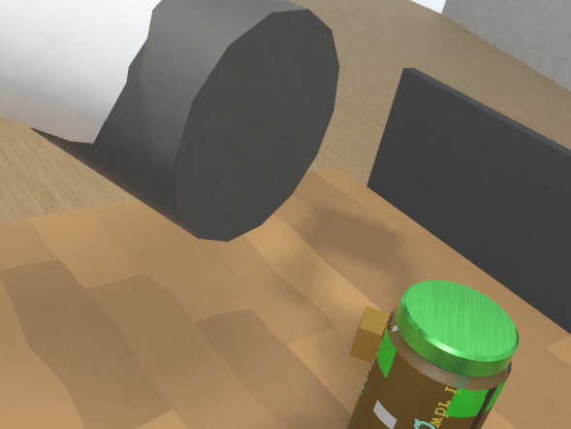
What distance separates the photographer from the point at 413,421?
0.35 metres

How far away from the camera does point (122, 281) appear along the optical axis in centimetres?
53.0

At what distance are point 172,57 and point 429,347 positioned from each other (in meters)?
0.20

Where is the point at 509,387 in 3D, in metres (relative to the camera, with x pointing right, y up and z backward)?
(0.183, -0.142, -0.516)

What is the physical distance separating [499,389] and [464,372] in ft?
0.11

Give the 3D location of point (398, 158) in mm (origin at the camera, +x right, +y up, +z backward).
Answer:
(149, 73, -836)

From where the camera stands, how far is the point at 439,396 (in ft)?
1.11

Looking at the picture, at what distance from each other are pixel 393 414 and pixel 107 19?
0.26 metres

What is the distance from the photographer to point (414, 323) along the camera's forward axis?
0.34m

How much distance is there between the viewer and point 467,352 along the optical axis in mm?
330

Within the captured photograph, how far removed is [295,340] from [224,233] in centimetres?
25.6

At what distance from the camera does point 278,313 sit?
537 mm

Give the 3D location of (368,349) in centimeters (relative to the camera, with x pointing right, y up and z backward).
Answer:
(6.6, -10.7, -50.2)

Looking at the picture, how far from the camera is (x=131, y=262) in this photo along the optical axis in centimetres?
55.4

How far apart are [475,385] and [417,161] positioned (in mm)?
506

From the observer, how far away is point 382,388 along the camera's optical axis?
36.5 centimetres

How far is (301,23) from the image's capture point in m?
0.25
